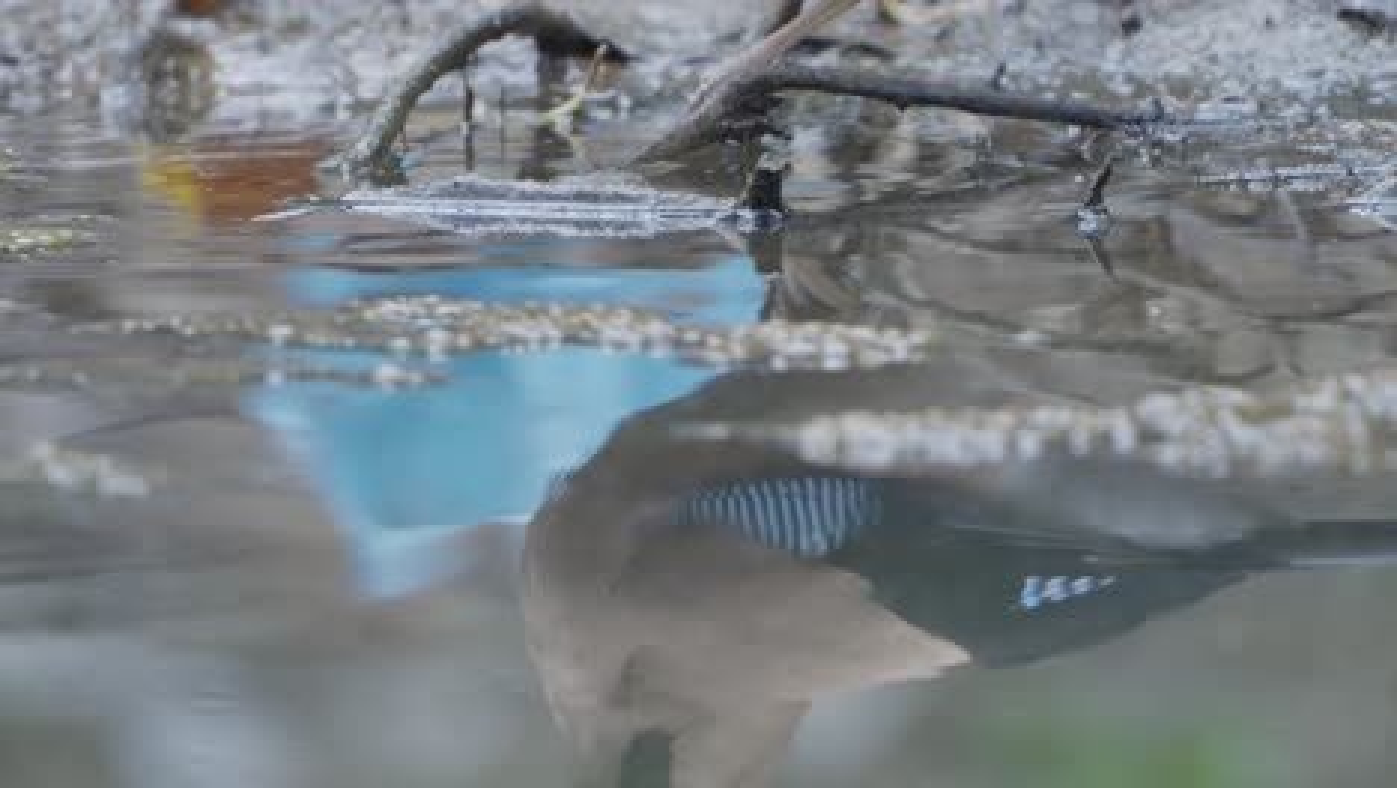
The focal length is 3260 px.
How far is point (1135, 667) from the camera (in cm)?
45.4
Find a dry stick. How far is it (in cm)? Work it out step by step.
Location: (885, 91)
Opposite edges: (640, 156), (1159, 108)
Size in pixels = √((1159 - 640)² + (156 - 108)²) = 521 px
Actual size ≈ 13.0 cm
Depth = focal length · actual size / size in pixels = 3260 · 13.0 / 521 = 81.3 cm
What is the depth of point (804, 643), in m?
0.464
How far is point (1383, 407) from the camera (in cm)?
54.3
